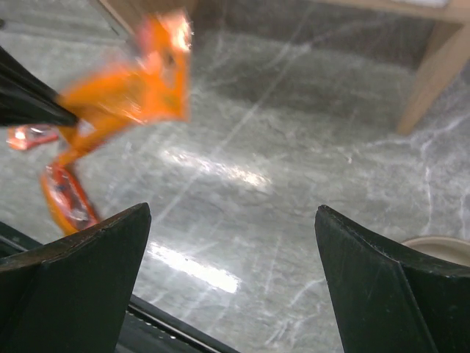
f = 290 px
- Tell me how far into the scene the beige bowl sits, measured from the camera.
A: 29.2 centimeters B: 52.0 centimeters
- A: 29.2 centimeters
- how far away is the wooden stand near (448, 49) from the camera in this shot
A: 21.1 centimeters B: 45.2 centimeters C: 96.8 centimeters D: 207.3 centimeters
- A: 21.1 centimeters
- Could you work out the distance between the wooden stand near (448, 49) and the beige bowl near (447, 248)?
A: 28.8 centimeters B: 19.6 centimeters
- B: 19.6 centimeters
